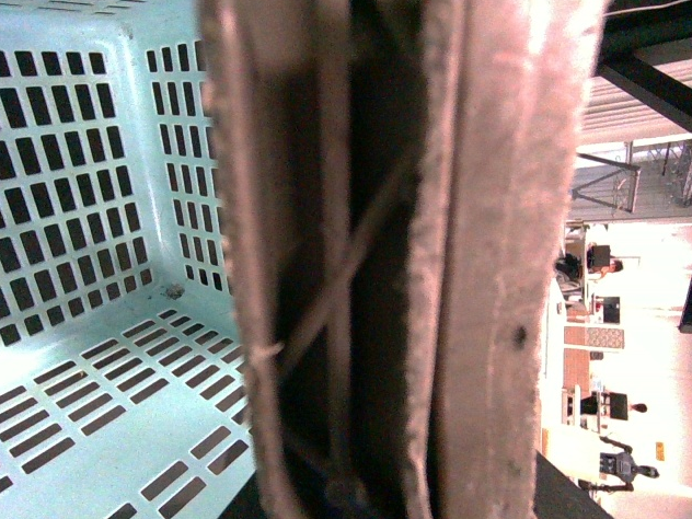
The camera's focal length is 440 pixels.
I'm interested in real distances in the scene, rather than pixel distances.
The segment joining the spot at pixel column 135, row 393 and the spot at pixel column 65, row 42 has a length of 8.4 cm.
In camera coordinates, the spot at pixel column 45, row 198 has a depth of 10.4 cm.
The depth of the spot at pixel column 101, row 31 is 10.6 cm.
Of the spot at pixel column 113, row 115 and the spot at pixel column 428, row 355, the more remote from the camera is the spot at pixel column 113, row 115.
